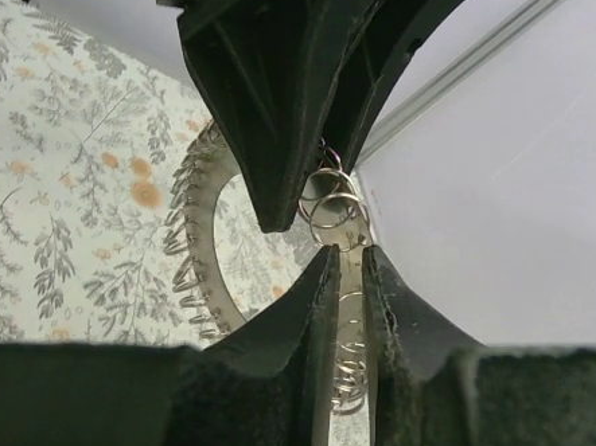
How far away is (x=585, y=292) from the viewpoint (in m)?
0.707

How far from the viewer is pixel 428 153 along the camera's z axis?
3.229 feet

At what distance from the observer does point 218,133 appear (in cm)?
20.7

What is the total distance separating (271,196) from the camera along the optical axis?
0.196 metres

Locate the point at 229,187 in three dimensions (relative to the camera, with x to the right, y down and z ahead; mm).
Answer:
(-95, -51, 753)

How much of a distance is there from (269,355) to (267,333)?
1.1 centimetres

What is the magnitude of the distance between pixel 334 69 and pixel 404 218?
844 mm

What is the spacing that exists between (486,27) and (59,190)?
74.6 centimetres

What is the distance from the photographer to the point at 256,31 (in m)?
0.181

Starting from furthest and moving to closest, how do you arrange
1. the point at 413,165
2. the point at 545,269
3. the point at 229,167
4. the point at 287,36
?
the point at 413,165 → the point at 545,269 → the point at 229,167 → the point at 287,36

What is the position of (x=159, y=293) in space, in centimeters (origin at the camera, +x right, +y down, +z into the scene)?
(-14.3, 7.3, 57.2)

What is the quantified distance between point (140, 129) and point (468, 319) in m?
0.558

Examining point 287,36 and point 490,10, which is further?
point 490,10

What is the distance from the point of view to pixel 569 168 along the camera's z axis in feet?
2.516

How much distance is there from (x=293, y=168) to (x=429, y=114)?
0.883 meters

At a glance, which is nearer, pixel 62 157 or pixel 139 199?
pixel 62 157

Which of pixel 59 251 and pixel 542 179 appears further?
pixel 542 179

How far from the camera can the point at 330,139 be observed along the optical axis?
7.75 inches

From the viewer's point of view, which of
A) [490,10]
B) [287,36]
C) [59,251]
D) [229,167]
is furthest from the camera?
[490,10]

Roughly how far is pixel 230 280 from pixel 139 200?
5.57 inches

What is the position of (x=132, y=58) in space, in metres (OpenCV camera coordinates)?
(-0.234, -0.235, 0.761)

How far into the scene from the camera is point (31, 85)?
1.990 feet

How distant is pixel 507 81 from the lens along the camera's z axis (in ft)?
2.919
